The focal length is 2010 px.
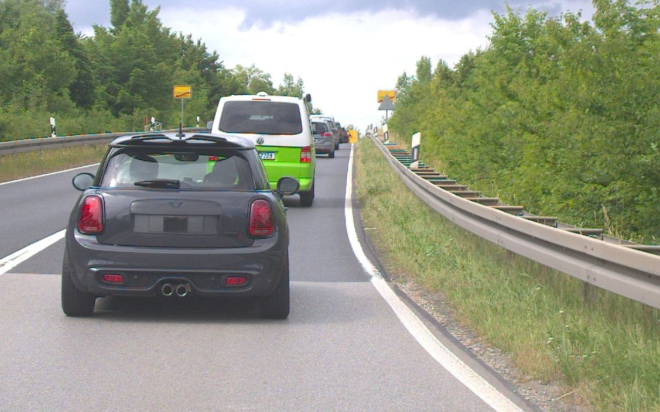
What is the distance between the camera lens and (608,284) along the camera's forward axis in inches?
516

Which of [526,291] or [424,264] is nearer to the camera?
[526,291]

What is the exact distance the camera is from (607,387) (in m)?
11.0

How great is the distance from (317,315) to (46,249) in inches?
287

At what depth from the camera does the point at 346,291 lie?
1805 cm

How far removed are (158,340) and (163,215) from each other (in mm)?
1010

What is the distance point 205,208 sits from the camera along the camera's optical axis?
14.5 metres

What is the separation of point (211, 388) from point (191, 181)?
127 inches

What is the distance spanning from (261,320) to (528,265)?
178 inches

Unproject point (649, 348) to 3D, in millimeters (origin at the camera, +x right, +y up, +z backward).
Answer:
(1866, -827, -11827)

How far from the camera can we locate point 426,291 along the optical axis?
18.6 meters

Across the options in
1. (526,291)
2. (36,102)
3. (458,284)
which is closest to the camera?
(526,291)

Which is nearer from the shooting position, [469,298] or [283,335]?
[283,335]

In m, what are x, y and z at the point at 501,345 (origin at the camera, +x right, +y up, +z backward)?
(1.18, -0.96, -13.95)

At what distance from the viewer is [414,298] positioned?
57.4 feet

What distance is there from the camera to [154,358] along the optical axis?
42.0 ft

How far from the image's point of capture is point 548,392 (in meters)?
11.4

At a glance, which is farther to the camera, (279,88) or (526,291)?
(279,88)

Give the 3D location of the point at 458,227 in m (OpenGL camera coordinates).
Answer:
(1.59, -0.26, -24.91)

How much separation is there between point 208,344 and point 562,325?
2.41 meters

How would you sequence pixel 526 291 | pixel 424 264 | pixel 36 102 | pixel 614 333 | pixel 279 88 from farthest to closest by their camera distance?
pixel 36 102
pixel 279 88
pixel 424 264
pixel 526 291
pixel 614 333

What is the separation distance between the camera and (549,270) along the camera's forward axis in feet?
56.2

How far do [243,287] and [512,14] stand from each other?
36.0 metres
